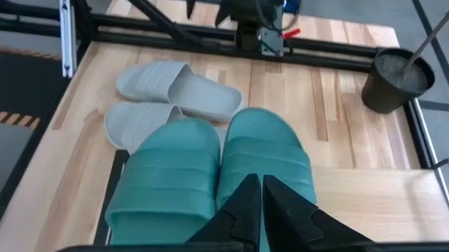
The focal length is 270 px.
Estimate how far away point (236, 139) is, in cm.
30.8
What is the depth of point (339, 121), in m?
0.572
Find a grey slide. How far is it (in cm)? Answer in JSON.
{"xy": [158, 81], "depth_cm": 50.2}
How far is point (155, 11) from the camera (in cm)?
55.2
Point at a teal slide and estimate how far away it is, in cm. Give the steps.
Pixel: (160, 210)
Endpoints: (120, 181), (217, 181)
Span in the image = 217 - 120 = 97 px
True span: about 9.7 cm
Depth = focal length * true span / span in the image = 270 * 9.7 / 97 = 27.0 cm
